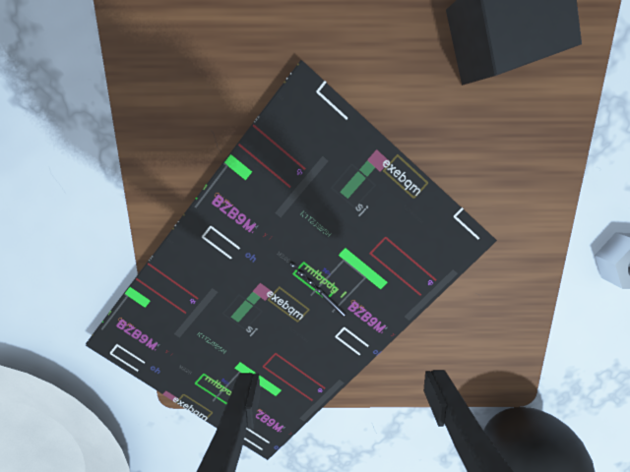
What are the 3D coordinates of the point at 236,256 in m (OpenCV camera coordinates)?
(-0.049, 0.013, 0.221)

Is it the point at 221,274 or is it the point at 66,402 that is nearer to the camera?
the point at 221,274

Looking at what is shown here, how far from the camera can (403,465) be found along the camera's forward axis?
28.6cm

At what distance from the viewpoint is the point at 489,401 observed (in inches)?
10.54

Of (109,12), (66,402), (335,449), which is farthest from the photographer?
(335,449)

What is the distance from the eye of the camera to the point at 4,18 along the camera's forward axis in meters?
0.193

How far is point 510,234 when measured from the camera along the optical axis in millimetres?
229

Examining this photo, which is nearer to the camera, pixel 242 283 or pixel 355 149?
pixel 355 149

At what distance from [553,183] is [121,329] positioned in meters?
0.292

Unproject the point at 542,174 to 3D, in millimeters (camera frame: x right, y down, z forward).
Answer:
(140, -38, 218)

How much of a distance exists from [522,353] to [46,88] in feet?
1.148

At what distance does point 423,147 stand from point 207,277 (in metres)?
0.156

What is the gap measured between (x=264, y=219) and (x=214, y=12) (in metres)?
0.116

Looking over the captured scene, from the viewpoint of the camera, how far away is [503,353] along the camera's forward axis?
25.5 centimetres

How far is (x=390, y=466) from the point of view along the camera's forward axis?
11.28 inches

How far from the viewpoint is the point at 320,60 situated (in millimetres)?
199

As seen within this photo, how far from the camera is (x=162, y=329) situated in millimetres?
236
